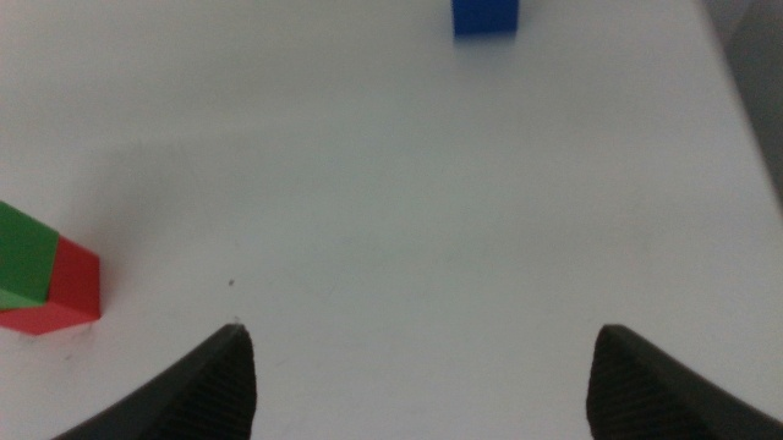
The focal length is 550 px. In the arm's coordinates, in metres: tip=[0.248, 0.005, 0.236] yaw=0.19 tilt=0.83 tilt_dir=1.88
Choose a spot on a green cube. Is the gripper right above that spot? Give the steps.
Green cube: pixel (28, 237)
Where the gripper would land: below the image
Offset right in the image ~ -0.250 m
Offset up in the image ~ 0.120 m
Image right, in the arm's axes = (cos(yaw), sin(yaw)) = (cos(0.19), sin(0.19)) = (0.982, 0.189)
Image up, in the arm's axes = (-sin(yaw), cos(yaw)) = (-0.189, 0.982)
Move = offset right * image right + offset up * image up = -0.250 * (0.982, 0.189) + 0.120 * (-0.189, 0.982) = (-0.268, 0.071) m
New position = tip + move = (0.248, 0.005) + (-0.268, 0.071) = (-0.020, 0.076) m
Length of the move = sqrt((-0.268)**2 + 0.071**2) = 0.277 m
Lined up (within 0.02 m)? 0.277 >= 0.02, so no
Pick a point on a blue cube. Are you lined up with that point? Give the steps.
Blue cube: pixel (487, 18)
Where the gripper would land: below the image
Offset right in the image ~ 0.044 m
Offset up in the image ~ 0.316 m
Image right, in the arm's axes = (cos(yaw), sin(yaw)) = (cos(0.19), sin(0.19)) = (0.982, 0.189)
Image up, in the arm's axes = (-sin(yaw), cos(yaw)) = (-0.189, 0.982)
Move = offset right * image right + offset up * image up = 0.044 * (0.982, 0.189) + 0.316 * (-0.189, 0.982) = (-0.017, 0.319) m
New position = tip + move = (0.248, 0.005) + (-0.017, 0.319) = (0.231, 0.324) m
Length of the move = sqrt((-0.017)**2 + 0.319**2) = 0.319 m
Lined up (within 0.02 m)? 0.319 >= 0.02, so no
